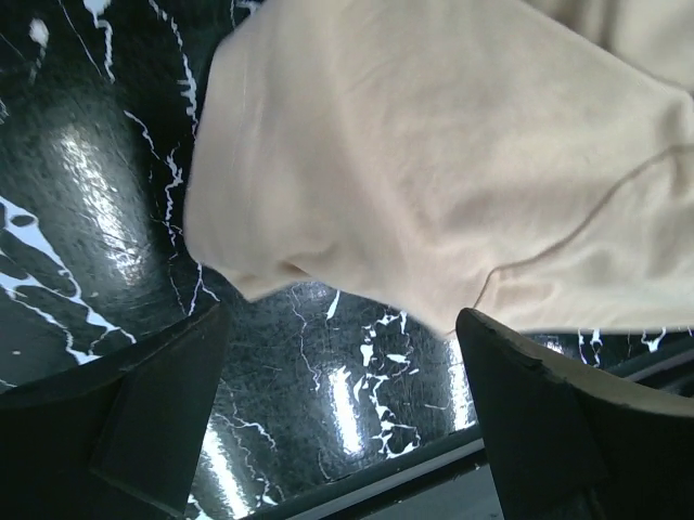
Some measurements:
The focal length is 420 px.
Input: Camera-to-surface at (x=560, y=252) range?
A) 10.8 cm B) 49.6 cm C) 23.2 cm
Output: C
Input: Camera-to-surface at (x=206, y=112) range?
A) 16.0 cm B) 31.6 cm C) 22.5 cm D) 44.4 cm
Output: A
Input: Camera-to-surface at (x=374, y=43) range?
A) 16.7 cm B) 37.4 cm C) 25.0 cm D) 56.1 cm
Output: A
